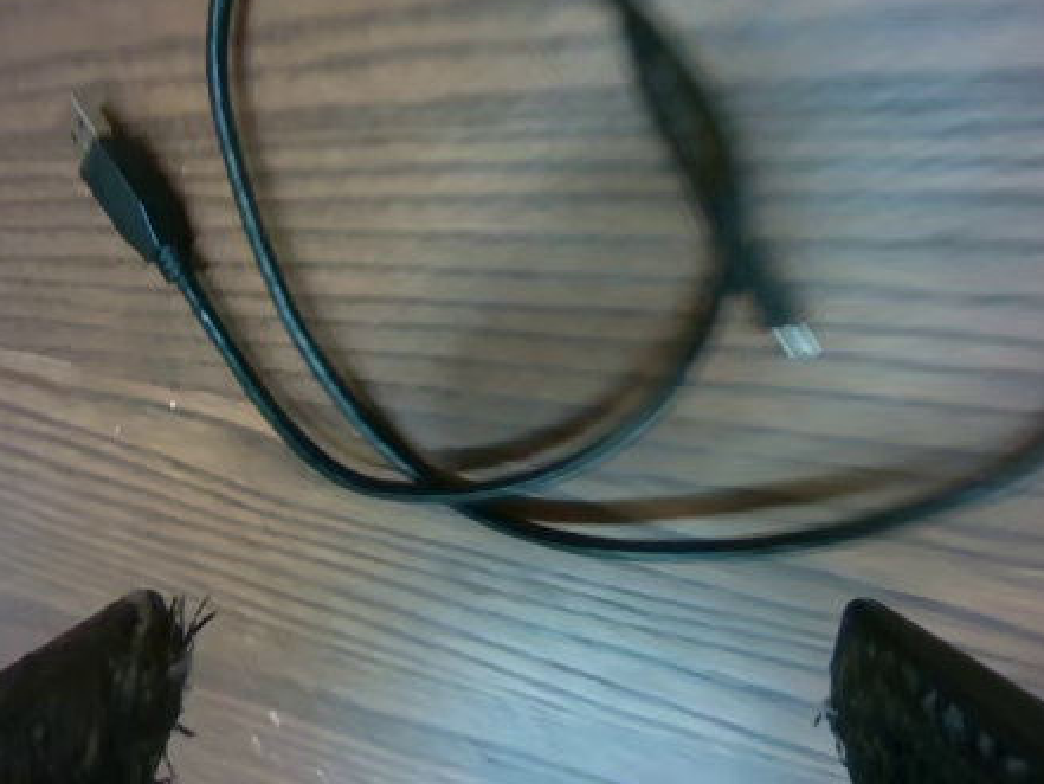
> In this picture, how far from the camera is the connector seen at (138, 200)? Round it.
That's 0.18 m.
